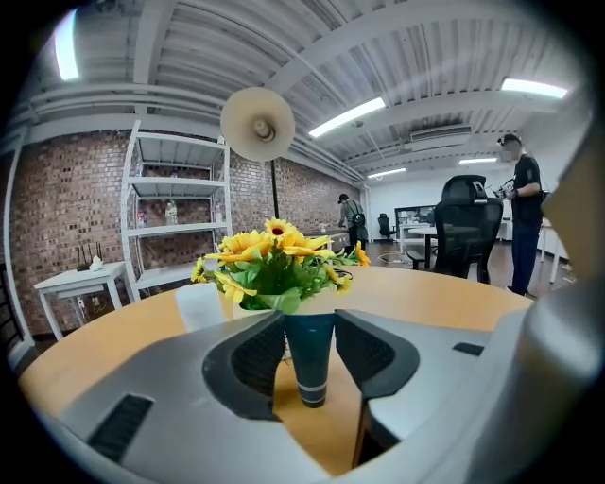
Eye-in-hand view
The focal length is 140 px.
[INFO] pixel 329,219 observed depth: 12.8 ft
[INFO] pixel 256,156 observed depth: 0.9 ft
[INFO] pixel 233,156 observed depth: 6.5 ft
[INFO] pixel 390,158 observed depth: 11.2 ft
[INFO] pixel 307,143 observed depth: 8.4 ft
